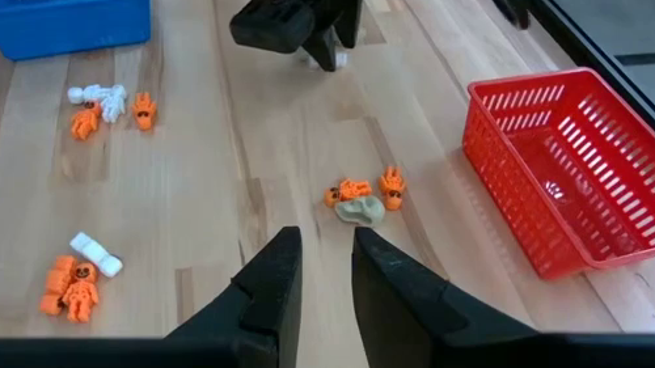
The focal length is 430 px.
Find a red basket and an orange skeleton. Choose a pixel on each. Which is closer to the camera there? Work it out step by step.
Red basket: pixel (607, 206), depth ≈ 31.9 cm
Orange skeleton: pixel (80, 299), depth ≈ 25.3 cm
Comparison: 25.3 < 31.9
Answer: orange skeleton
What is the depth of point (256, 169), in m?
0.329
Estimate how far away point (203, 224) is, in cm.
29.8
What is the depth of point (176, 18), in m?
0.435
